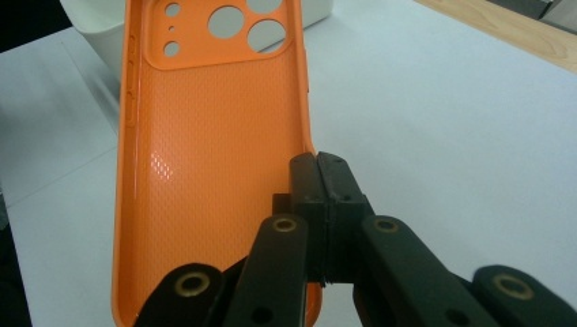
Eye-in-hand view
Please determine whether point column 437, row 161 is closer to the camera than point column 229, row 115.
nope
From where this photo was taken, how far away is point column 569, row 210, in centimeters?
22.1
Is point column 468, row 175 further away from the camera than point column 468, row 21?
nope
